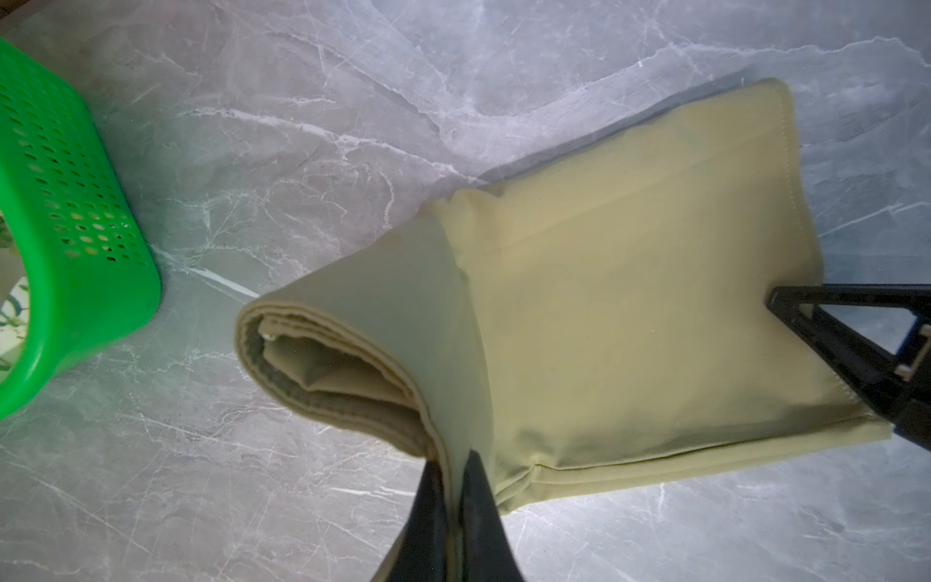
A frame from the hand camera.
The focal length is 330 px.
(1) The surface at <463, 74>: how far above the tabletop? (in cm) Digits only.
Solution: 0.0
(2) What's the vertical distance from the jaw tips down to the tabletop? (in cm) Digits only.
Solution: 15.0
